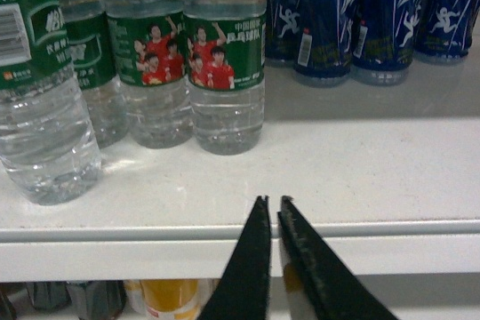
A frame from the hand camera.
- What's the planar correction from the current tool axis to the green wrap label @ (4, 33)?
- 13.1 cm left and 2.1 cm up.
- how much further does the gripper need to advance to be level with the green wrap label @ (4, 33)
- 10.7 cm.
